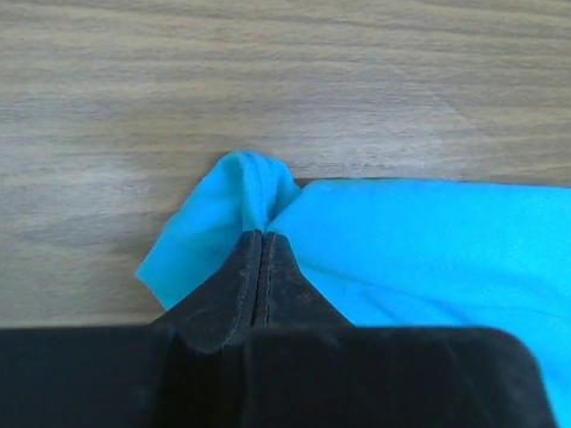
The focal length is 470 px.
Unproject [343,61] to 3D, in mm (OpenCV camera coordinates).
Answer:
(22, -57, 171)

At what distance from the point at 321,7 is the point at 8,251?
0.450 feet

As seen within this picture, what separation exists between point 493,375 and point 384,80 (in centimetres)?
15.8

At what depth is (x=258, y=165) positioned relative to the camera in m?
0.160

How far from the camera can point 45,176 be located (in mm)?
152

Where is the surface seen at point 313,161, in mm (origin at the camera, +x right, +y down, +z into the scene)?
(10, -20, 172)

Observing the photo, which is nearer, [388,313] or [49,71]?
[49,71]

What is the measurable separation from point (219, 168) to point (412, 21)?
93 mm

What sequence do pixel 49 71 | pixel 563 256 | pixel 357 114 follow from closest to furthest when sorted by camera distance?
1. pixel 49 71
2. pixel 357 114
3. pixel 563 256

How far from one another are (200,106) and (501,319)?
0.481 ft

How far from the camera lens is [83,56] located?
5.92 inches

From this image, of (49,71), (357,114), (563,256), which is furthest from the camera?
(563,256)

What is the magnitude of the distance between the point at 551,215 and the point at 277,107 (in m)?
0.124

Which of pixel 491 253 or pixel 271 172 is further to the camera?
pixel 491 253

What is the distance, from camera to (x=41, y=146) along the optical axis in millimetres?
151

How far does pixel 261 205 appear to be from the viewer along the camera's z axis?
0.522 feet

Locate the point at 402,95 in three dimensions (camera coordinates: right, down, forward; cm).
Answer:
(4.5, -4.6, 17.8)

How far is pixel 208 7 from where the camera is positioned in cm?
15.8

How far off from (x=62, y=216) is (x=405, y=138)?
127 millimetres

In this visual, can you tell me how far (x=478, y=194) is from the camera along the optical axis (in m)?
0.186

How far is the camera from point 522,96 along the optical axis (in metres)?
0.190

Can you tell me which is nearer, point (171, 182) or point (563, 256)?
point (171, 182)

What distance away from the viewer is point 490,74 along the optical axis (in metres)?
0.185
